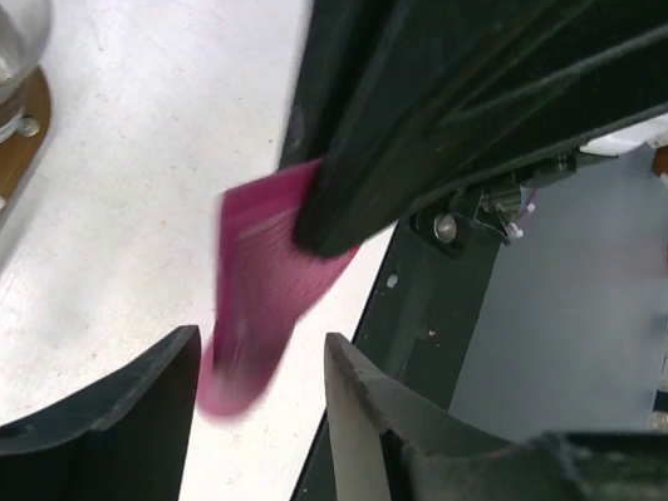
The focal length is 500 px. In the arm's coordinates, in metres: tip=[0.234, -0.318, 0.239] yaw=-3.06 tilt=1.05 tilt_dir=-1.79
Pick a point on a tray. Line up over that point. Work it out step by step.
Tray: at (34, 118)
Where the gripper would land: (259, 341)
Gap right in the image: about -0.065 m
Gap up in the image: about 0.132 m
Image right, in the arm's axes = (cos(yaw), sin(yaw)) = (cos(-3.06), sin(-3.06)) = (-0.997, -0.082)
Image up, in the arm's axes = (-sin(yaw), cos(yaw)) = (0.082, -0.997)
Move = gap right * image right + gap up * image up = -0.065 * (-0.997, -0.082) + 0.132 * (0.082, -0.997) = (0.076, -0.126) m
Target = tip + move = (0.234, -0.318) + (0.076, -0.126) = (0.310, -0.444) m
Length of the move = sqrt(0.076^2 + (-0.126)^2) = 0.147 m
Lined up before the move (within 0.02 m)? 0.147 >= 0.02, so no
